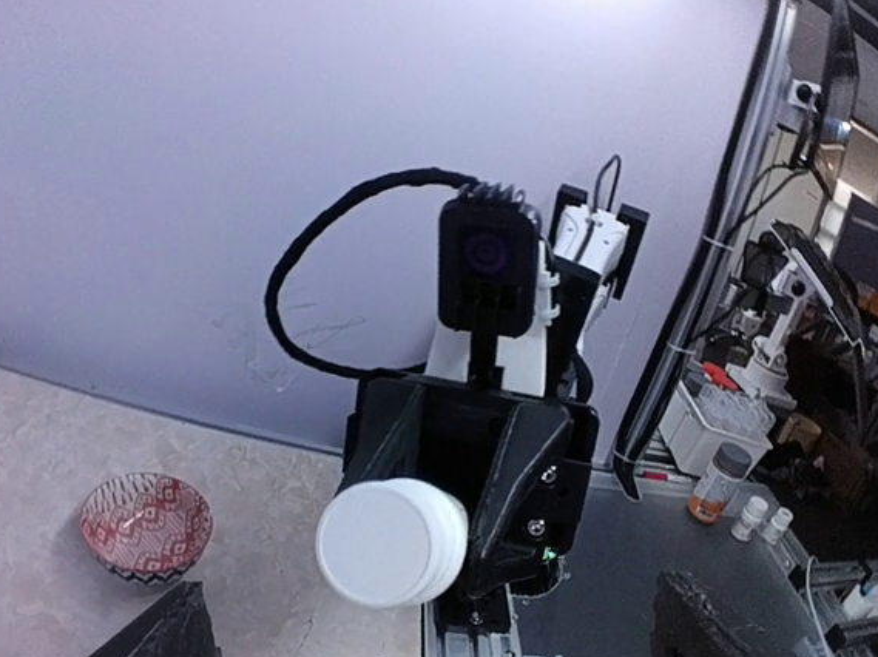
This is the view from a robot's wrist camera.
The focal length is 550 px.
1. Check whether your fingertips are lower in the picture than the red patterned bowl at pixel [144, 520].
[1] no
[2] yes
[2]
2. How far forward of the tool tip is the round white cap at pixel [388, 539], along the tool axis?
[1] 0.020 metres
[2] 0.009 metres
[1]
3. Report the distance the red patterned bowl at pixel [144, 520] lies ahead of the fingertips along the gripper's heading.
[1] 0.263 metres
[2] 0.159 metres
[1]
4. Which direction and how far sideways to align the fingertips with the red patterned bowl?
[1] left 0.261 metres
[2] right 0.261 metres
[1]
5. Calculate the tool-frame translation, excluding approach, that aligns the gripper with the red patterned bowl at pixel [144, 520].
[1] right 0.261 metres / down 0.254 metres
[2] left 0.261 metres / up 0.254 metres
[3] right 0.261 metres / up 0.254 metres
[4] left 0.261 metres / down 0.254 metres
[4]
